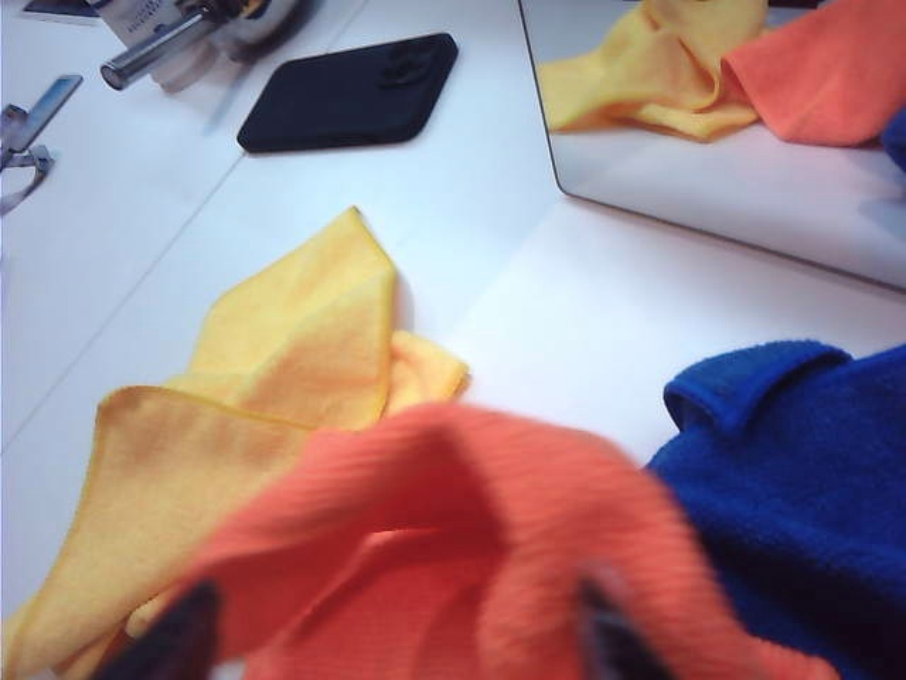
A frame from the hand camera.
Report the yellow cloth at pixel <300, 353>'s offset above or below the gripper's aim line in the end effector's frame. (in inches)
2.7 down

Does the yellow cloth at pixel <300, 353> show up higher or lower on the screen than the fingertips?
higher

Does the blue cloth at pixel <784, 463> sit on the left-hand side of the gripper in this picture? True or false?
false

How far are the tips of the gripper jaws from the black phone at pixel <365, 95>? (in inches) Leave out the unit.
14.6

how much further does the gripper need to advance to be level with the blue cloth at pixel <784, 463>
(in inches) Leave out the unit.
2.5

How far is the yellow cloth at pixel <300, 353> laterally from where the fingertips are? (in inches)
2.5 to the left

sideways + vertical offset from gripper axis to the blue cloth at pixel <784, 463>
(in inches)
3.6 to the right / 1.3 down

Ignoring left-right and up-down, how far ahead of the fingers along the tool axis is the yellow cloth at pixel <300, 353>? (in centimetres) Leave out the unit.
17.0

